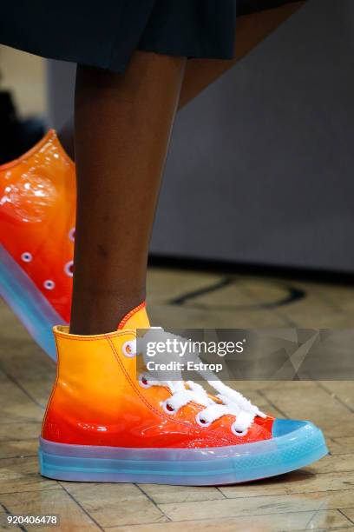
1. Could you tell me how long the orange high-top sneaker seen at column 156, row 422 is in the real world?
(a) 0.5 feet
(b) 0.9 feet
(b)
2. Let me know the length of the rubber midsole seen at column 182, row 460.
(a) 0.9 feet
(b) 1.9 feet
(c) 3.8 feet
(a)
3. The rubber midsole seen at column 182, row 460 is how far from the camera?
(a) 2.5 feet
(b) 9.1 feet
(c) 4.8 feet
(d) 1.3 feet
(c)
